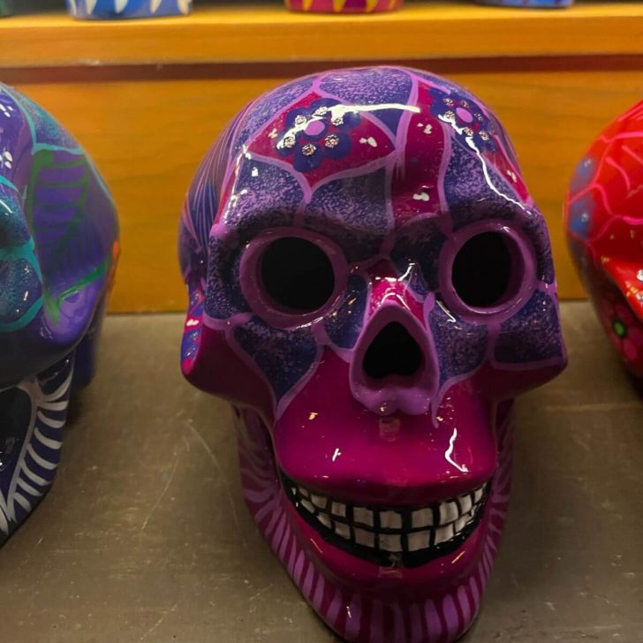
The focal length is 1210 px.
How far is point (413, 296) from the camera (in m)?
0.32
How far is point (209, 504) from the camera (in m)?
0.39
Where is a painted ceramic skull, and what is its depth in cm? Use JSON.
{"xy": [369, 336], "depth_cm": 31.2}
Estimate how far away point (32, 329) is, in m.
0.34
